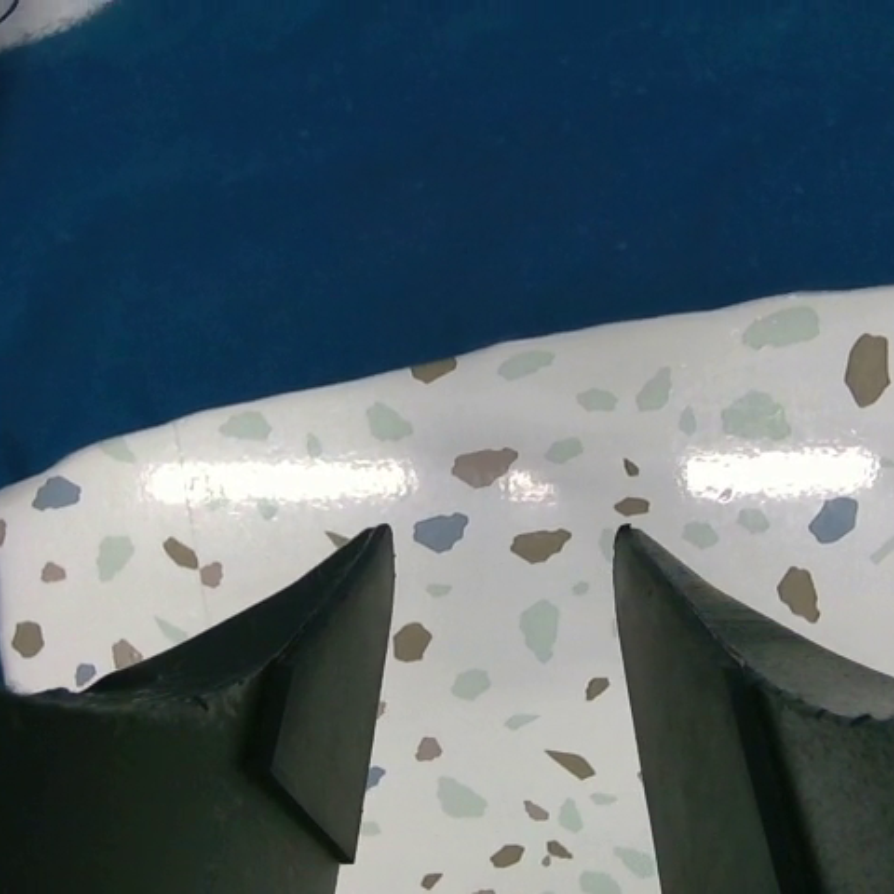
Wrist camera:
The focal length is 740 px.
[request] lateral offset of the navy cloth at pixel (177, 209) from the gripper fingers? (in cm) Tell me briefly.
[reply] About 9.7 centimetres to the left.
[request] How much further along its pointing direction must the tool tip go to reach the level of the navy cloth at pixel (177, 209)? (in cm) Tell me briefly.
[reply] Estimated 11.3 centimetres.
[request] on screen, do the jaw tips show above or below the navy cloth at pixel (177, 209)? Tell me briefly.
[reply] The jaw tips appear below the navy cloth at pixel (177, 209) in the photo.
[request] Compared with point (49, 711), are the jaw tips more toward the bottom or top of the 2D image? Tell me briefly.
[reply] The jaw tips are closer to the top edge than point (49, 711).
